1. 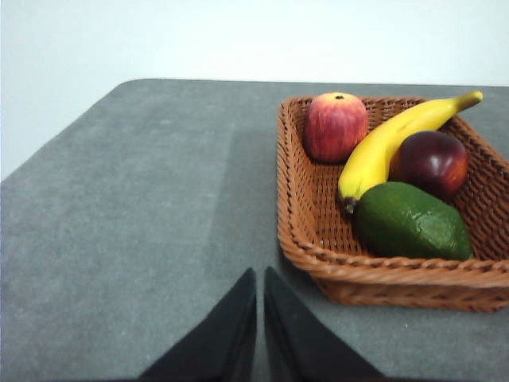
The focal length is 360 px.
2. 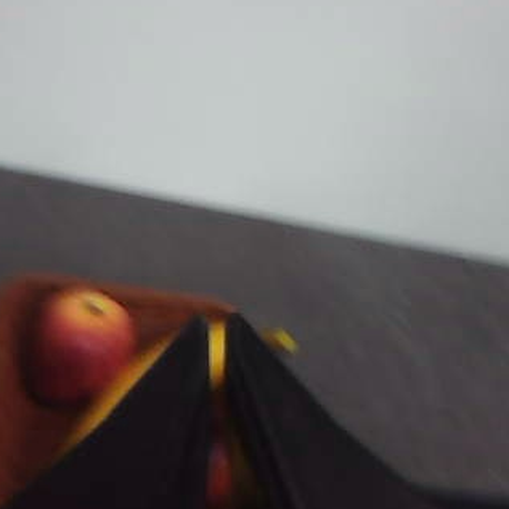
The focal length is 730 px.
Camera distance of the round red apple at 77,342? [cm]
47.5 centimetres.
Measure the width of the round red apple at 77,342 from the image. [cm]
8.2 centimetres.
